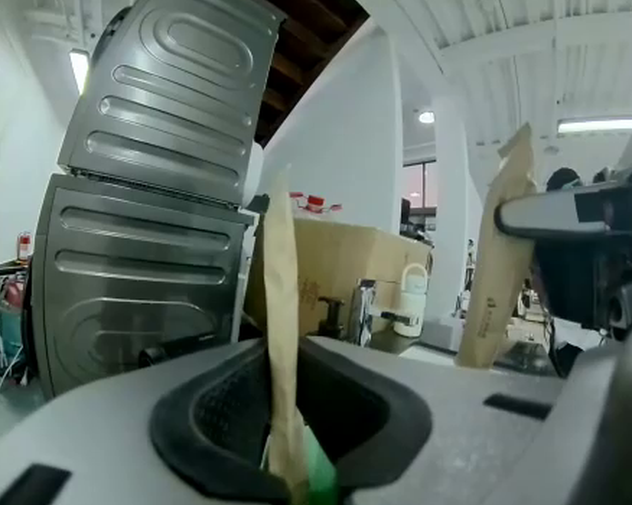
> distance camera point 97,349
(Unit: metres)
0.338 m
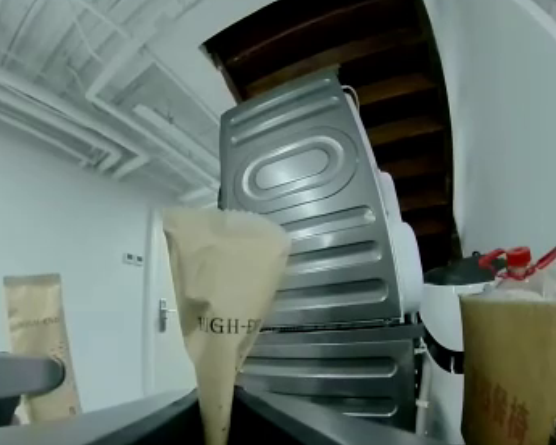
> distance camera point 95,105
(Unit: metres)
1.391 m
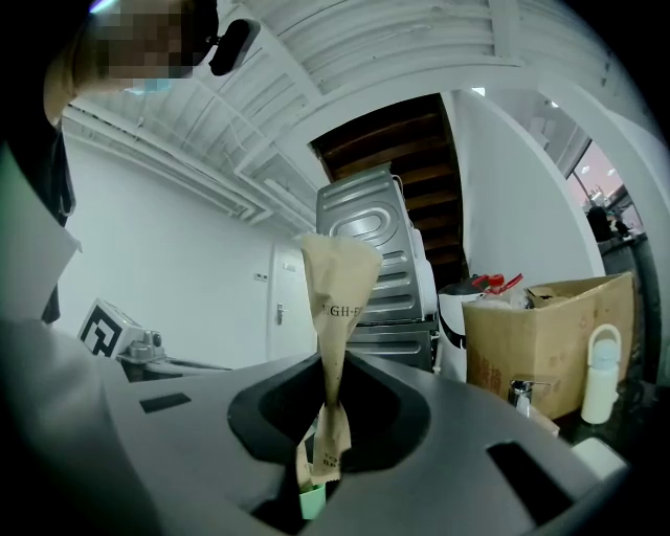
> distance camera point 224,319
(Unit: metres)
1.541 m
